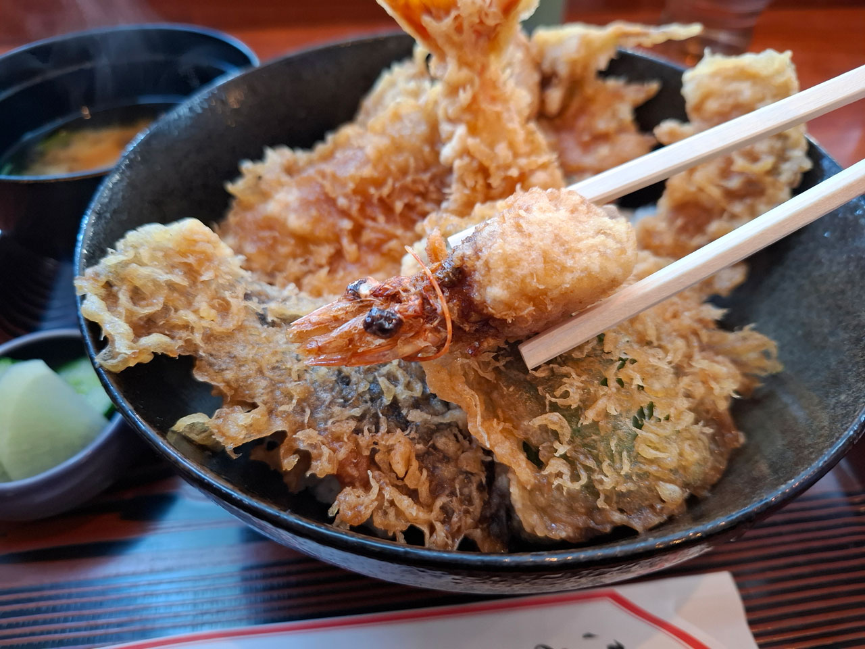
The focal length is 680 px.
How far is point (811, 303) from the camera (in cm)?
16.6
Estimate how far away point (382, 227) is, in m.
0.198
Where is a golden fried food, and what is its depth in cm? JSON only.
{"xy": [290, 395], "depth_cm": 15.0}
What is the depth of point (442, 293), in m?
0.133
